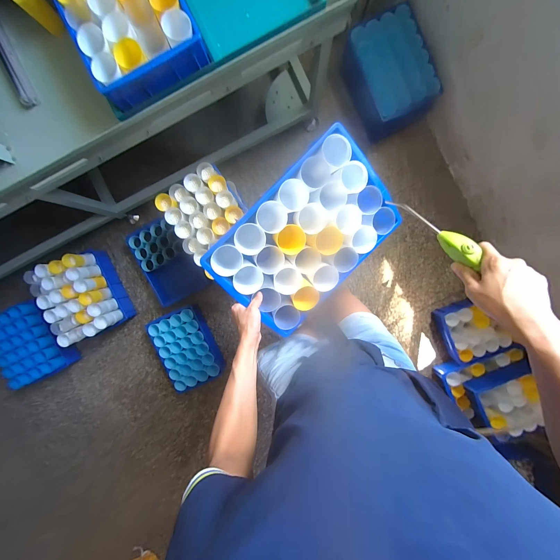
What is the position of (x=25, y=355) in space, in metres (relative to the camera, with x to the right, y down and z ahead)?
(-1.208, 0.356, 1.168)

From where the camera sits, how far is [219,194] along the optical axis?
86.7 centimetres

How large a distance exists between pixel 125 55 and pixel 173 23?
12.9 cm

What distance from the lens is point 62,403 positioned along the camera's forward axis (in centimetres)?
133.1

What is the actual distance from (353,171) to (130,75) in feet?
1.82

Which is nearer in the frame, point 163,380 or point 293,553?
point 293,553

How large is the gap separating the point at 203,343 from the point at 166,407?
1.452ft

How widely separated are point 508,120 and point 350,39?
2.179 feet

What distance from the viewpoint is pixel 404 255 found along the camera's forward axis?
1249 millimetres

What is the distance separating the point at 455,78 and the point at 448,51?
0.10m

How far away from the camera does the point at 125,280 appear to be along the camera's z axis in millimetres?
1271

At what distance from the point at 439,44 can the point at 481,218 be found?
0.73 metres

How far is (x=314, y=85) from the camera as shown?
0.91m

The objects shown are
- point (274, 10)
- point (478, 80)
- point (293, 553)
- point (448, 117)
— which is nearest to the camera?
point (293, 553)

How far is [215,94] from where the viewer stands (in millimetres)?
703

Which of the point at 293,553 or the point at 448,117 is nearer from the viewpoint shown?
the point at 293,553

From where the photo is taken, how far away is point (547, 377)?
0.29 m

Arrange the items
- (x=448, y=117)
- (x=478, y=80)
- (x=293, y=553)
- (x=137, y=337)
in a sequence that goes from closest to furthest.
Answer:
1. (x=293, y=553)
2. (x=478, y=80)
3. (x=448, y=117)
4. (x=137, y=337)

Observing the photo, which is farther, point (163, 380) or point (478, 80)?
point (163, 380)

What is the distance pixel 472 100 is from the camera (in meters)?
0.97

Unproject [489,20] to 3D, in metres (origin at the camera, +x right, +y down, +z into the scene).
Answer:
(0.680, -0.842, 0.798)

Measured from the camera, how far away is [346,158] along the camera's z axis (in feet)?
1.66

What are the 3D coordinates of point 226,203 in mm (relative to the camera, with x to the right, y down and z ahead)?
(-195, -277, 890)
